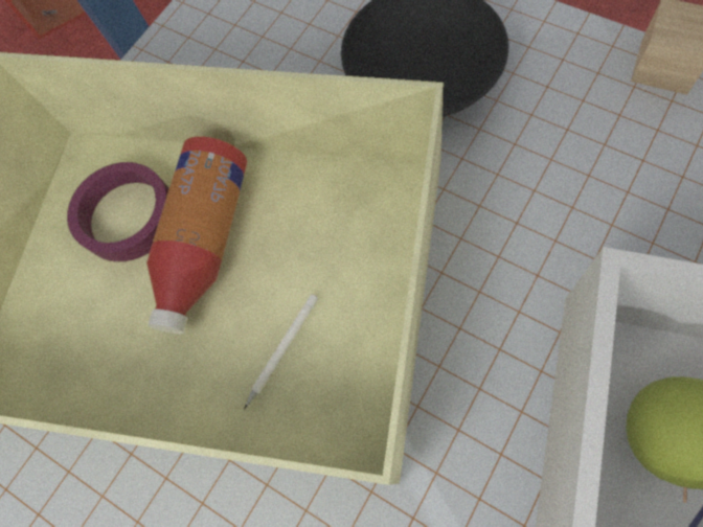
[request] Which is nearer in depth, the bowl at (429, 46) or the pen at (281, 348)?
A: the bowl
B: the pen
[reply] B
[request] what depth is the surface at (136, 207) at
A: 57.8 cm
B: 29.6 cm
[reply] A
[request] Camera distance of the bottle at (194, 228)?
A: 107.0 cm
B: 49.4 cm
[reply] B
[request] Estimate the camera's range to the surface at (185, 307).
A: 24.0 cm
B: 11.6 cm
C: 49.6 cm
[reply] C
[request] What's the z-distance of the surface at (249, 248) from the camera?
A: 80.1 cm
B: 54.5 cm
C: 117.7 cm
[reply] B
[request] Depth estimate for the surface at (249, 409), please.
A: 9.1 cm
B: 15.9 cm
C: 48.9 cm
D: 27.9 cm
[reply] C
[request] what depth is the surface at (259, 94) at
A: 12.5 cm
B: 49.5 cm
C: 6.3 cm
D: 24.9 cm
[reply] B
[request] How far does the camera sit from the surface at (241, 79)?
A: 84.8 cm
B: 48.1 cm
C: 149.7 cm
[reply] B
